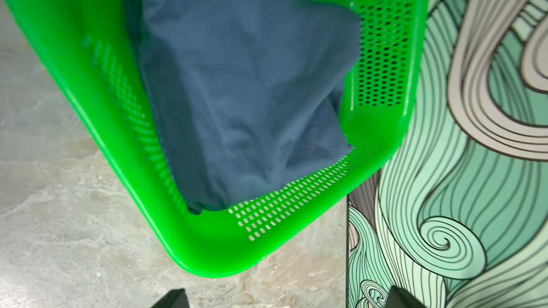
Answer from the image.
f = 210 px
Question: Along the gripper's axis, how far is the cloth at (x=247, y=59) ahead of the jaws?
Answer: 17cm.

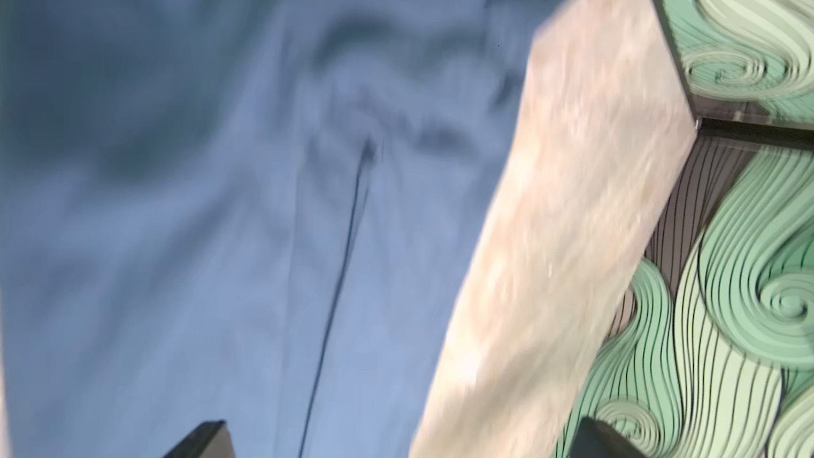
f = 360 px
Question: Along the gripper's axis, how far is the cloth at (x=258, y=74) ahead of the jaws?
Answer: 8cm.

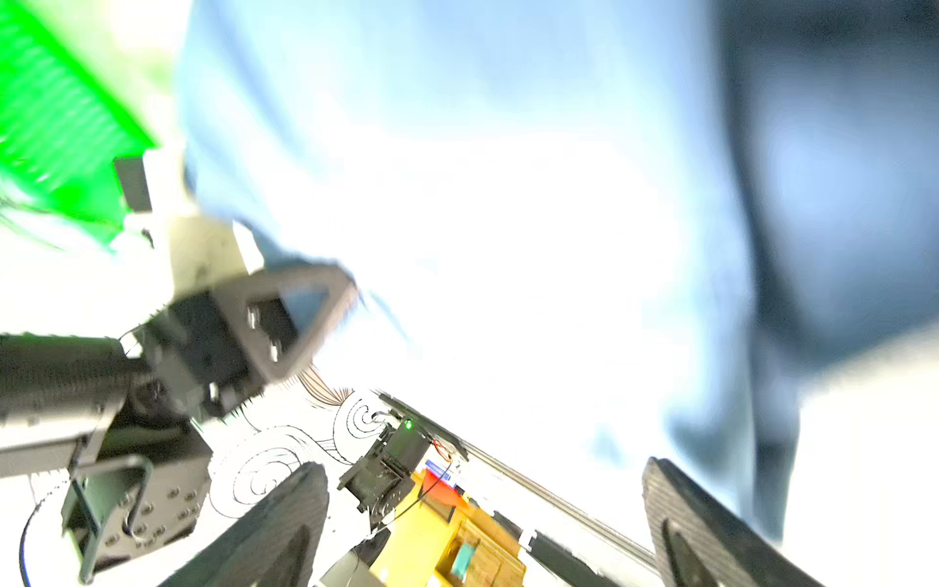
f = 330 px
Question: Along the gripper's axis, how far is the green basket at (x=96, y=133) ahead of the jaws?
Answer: 24cm.

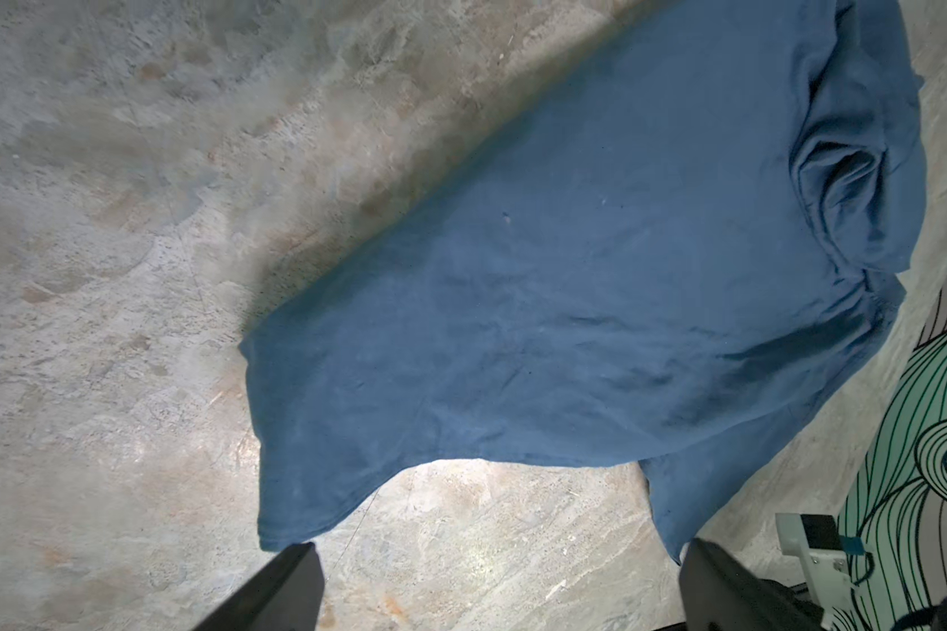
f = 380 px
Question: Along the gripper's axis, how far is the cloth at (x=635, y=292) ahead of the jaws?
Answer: 17cm.

